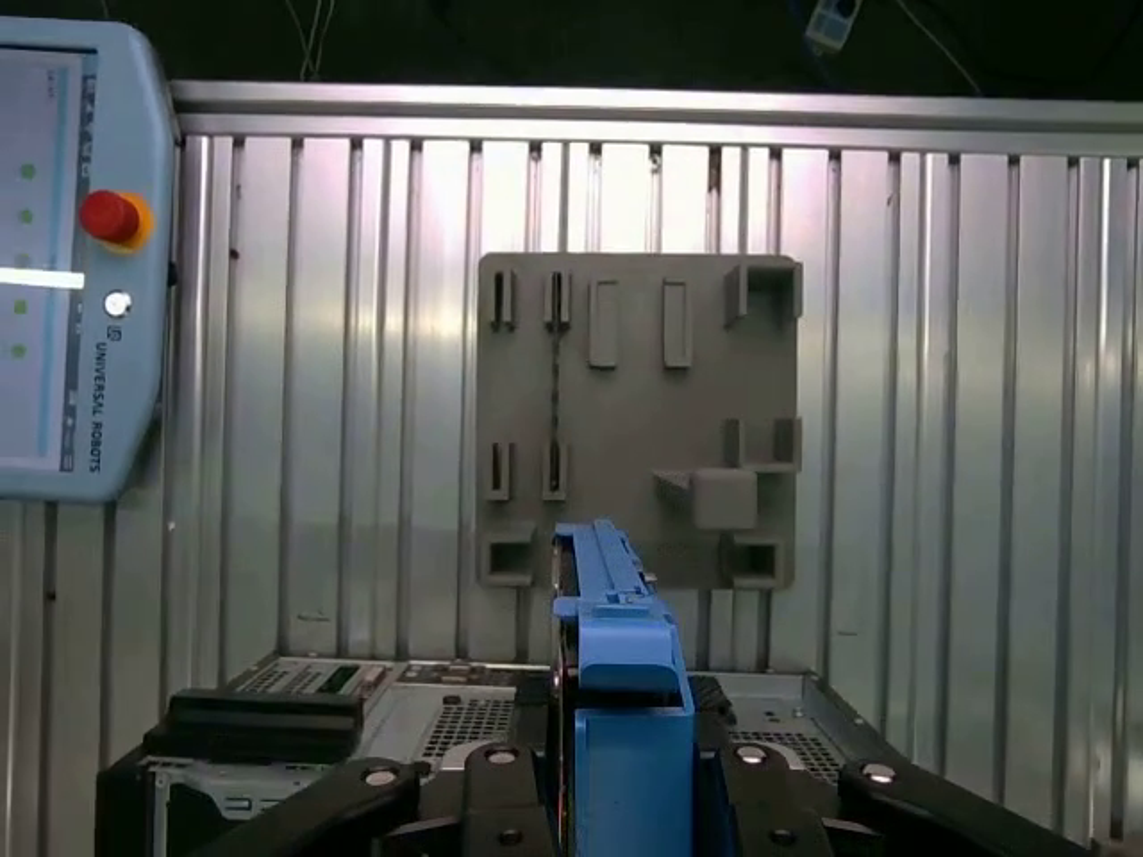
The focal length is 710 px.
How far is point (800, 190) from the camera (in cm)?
47.0
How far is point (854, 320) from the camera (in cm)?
46.9
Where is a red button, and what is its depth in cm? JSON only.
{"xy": [109, 215], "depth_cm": 41.2}
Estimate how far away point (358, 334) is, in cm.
47.1
